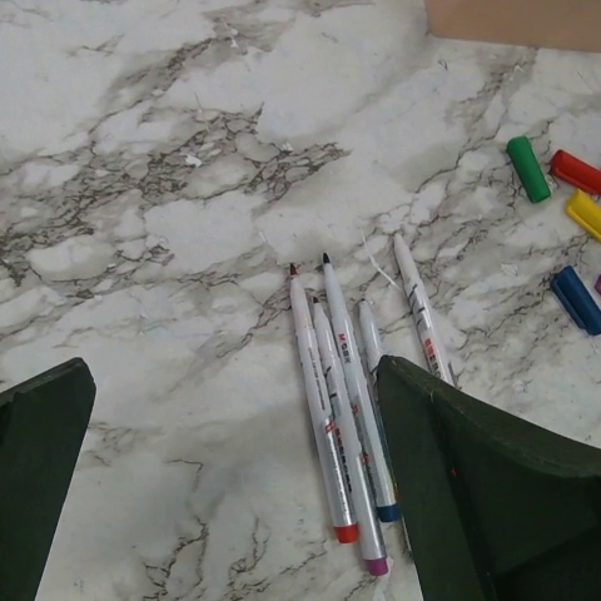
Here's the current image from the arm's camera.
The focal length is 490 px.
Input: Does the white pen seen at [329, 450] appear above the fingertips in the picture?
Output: No.
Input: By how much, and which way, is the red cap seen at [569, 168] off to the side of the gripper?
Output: Laterally, the red cap seen at [569, 168] lies away from the gripper tips by 8.0 inches right.
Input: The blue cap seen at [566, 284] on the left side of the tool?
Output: No
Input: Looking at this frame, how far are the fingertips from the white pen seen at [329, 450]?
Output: The white pen seen at [329, 450] sits 4.3 inches from the gripper's fingertips.
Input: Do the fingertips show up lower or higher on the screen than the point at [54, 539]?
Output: In the image, the fingertips appear higher than the point at [54, 539].
